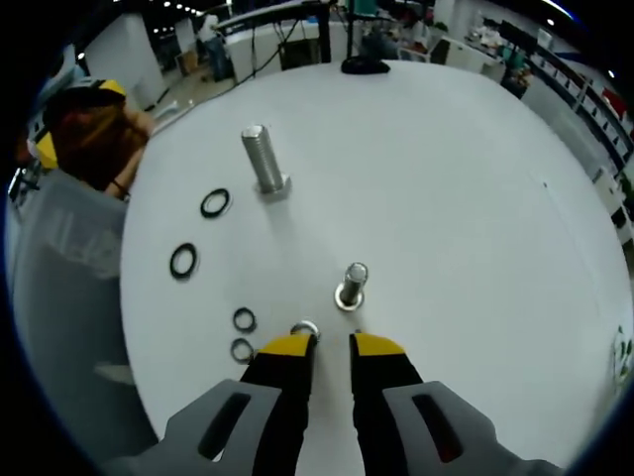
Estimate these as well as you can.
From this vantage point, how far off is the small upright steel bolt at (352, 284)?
Roughly 0.089m from the viewpoint.
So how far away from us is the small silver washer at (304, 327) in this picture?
0.131m.
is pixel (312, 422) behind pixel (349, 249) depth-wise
no
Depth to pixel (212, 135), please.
Roughly 0.241m.
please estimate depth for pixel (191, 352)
Roughly 0.122m.
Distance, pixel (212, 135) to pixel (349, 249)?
0.253m or so.
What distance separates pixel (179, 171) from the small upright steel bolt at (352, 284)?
About 0.259m.
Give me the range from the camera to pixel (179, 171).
0.213m or so.
